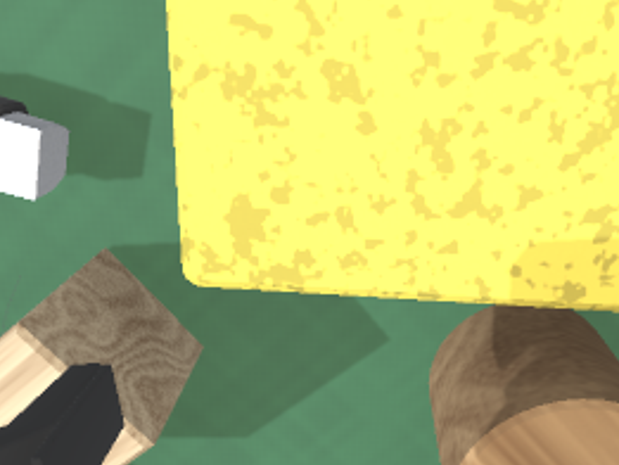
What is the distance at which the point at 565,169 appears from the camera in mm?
93

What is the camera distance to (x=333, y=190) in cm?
9.7

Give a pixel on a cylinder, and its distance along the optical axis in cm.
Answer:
(551, 449), 10.3 cm

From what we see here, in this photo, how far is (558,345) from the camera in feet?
0.390

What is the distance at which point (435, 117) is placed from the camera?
0.093 m

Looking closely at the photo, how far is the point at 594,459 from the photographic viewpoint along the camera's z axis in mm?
102

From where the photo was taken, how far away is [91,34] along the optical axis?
13.3 centimetres

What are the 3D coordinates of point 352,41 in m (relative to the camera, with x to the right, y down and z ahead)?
(0.006, -0.026, 0.091)

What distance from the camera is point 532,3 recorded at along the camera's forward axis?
0.286 ft

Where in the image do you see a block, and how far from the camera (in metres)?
(39, 352), 0.109 metres

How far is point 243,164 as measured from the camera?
0.097m

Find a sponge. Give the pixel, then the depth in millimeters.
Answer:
(515, 72), 90 millimeters
